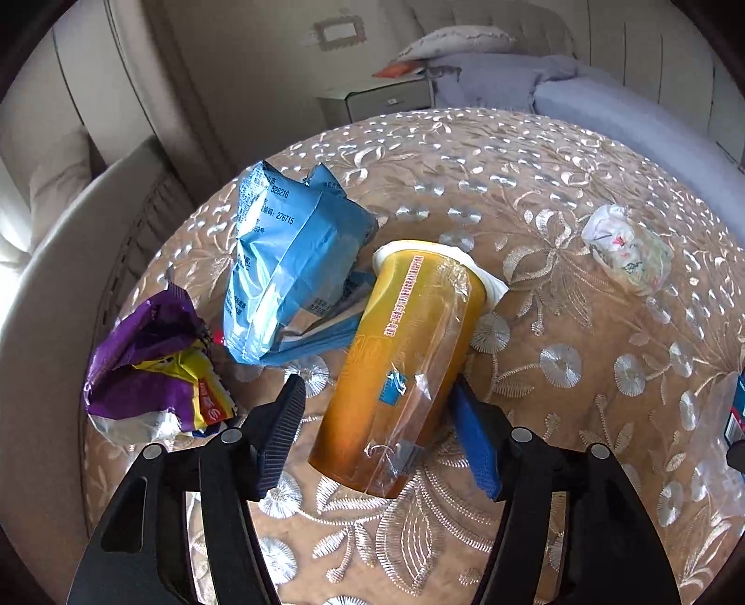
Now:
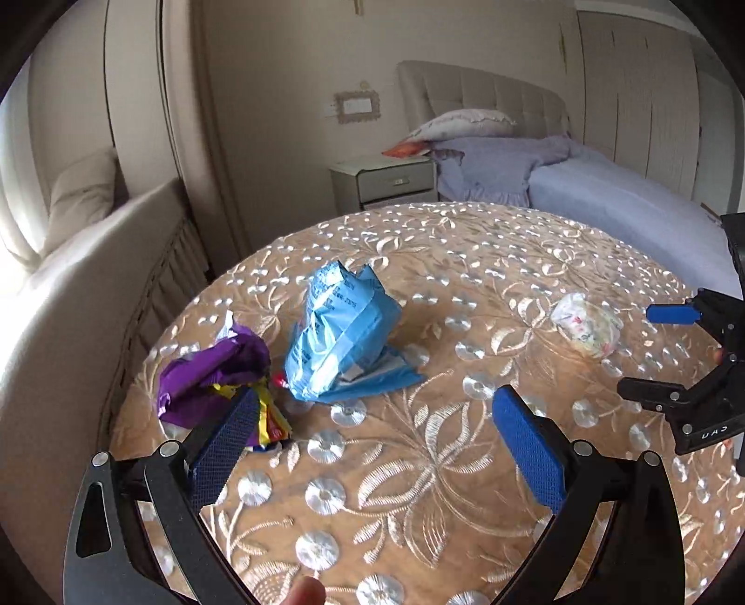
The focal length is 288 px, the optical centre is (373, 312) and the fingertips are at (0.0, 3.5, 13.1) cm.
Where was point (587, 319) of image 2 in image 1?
[634, 240]
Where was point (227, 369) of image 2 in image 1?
[145, 340]
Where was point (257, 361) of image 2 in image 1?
[187, 322]
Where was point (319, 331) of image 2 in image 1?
[250, 266]
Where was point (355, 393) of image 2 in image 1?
[313, 349]
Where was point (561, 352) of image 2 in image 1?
[597, 285]
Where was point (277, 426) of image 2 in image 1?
[215, 404]
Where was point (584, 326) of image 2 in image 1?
[630, 251]
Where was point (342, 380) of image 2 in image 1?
[289, 334]
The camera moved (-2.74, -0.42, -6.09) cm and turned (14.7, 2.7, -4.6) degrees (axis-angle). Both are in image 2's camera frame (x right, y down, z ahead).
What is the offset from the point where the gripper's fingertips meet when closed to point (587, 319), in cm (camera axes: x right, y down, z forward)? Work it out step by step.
Match in image 1: (634, 240)
Lens distortion: too large to triangulate
Depth by eye ≈ 17.9 cm
Right of the camera ≈ 16.7 cm
Down from the camera ≈ 0.5 cm
Offset = (right, down, depth) - fingertips = (16.7, 0.5, 17.9) - (0.0, 3.5, 13.1) = (16.7, -3.0, 4.8) cm
If I closed now, would that point be between the fingertips? no
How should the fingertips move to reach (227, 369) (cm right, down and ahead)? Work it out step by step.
Match in image 1: (145, 340)
Lens distortion: too large to triangulate
Depth by eye ≈ 15.5 cm
Right of the camera ≈ -8.8 cm
Down from the camera ≈ 3.4 cm
Offset = (right, down, depth) - fingertips = (-8.8, 3.4, 15.5) - (0.0, 3.5, 13.1) = (-8.8, -0.1, 2.4) cm
If I closed now, would that point be between the fingertips? no
